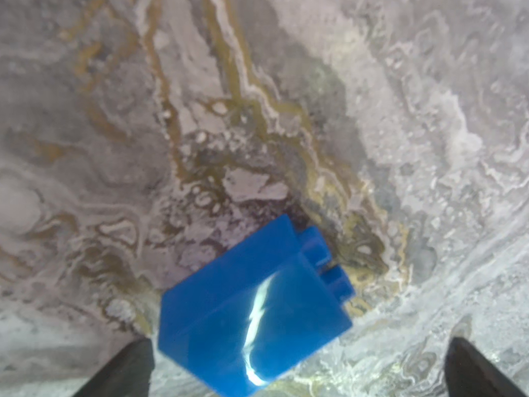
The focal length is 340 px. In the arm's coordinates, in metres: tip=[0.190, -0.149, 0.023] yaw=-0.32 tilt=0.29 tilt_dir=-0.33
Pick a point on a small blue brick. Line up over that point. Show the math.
Small blue brick: at (253, 311)
Going straight down, the gripper lands at: (298, 355)
Error right in the picture: about -0.011 m
Error up in the picture: about 0.024 m
Picture right, in the arm's axes = (cos(yaw), sin(yaw)) = (cos(-0.32), sin(-0.32)) = (0.949, -0.315)
Picture up, in the arm's axes = (-sin(yaw), cos(yaw)) = (0.315, 0.949)
Move = error right * picture right + error up * picture up = -0.011 * (0.949, -0.315) + 0.024 * (0.315, 0.949) = (-0.003, 0.026) m
New position = tip + move = (0.190, -0.149) + (-0.003, 0.026) = (0.187, -0.123) m
Distance to move = sqrt((-0.003)^2 + 0.026^2) = 0.026 m
Lined up to begin with (within 0.02 m)? 0.026 >= 0.02, so no
